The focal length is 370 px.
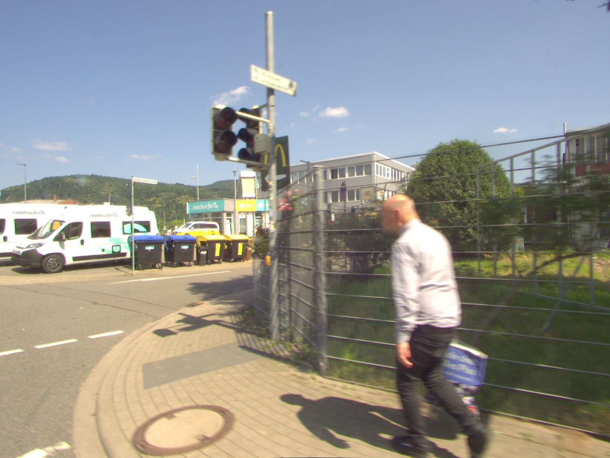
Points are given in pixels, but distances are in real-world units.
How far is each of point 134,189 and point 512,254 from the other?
14.7 m

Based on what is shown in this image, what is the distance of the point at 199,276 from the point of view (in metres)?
13.7

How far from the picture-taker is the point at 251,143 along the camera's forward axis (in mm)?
5382

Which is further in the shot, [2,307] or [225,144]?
[2,307]

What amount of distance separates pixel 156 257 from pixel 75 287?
17.8 ft

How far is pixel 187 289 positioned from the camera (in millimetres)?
10787

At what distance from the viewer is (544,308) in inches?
237

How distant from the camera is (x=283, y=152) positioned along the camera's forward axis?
27.9ft

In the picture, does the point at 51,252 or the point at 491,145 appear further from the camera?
the point at 51,252

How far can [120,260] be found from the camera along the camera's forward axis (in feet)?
57.1

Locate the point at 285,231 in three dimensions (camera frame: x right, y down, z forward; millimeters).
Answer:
(-296, 32, 5594)

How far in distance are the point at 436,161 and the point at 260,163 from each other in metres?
14.2

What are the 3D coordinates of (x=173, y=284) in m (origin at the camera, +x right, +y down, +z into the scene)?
(-4.11, 1.65, 11.75)

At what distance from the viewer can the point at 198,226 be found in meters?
39.7

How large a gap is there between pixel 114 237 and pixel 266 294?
42.7 ft

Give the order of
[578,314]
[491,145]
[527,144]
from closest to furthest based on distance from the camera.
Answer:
[527,144], [491,145], [578,314]

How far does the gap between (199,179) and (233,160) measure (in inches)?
1830

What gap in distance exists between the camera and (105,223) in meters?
16.6

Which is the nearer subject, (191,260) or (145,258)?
(145,258)

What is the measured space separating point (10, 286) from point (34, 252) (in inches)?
135

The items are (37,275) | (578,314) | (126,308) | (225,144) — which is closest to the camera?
(225,144)

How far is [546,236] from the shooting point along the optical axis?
330cm

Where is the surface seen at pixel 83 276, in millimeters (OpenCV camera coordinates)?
(-8220, 1715, 14063)
